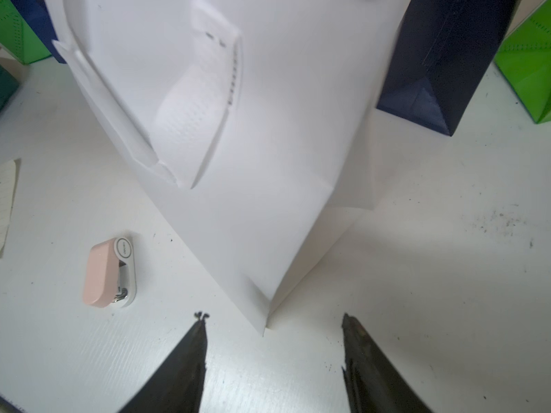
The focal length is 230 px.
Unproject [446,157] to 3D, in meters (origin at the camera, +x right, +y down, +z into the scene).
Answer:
(0.183, -0.049, 0.250)

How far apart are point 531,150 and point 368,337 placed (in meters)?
0.296

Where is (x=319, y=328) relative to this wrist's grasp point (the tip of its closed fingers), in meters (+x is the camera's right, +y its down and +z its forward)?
(0.041, 0.054, 0.116)

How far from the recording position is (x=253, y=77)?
0.215 feet

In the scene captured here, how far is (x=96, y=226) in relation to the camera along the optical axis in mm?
277

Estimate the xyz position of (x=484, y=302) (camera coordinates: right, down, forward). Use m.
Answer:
(0.180, 0.078, 0.205)

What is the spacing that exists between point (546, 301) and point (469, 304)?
6.0cm

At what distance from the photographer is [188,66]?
7.9cm

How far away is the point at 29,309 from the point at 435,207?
447 mm

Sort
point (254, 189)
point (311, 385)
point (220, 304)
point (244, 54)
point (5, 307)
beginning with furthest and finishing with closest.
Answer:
point (5, 307) → point (220, 304) → point (311, 385) → point (254, 189) → point (244, 54)

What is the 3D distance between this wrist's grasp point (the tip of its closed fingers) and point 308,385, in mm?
142

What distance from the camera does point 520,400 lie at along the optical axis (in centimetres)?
18.2

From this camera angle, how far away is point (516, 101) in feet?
0.854

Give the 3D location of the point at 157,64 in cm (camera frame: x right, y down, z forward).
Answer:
(-4.7, -5.2, 9.0)

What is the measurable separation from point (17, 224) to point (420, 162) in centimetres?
49.8

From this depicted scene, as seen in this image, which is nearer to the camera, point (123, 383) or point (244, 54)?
point (244, 54)

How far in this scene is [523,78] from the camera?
24.2 cm

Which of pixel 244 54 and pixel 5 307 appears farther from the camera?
pixel 5 307

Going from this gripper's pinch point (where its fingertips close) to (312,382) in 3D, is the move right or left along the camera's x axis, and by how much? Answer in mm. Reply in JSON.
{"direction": "right", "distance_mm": 33}

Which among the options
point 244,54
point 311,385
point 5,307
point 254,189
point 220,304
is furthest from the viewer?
point 5,307

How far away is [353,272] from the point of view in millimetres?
225

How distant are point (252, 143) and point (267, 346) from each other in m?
0.194

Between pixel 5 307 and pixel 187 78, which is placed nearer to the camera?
pixel 187 78

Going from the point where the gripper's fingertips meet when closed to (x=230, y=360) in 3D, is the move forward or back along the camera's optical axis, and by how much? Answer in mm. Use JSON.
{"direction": "forward", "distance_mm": 117}

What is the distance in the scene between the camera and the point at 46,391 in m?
0.226

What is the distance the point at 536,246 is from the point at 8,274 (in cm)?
56.0

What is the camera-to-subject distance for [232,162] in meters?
0.084
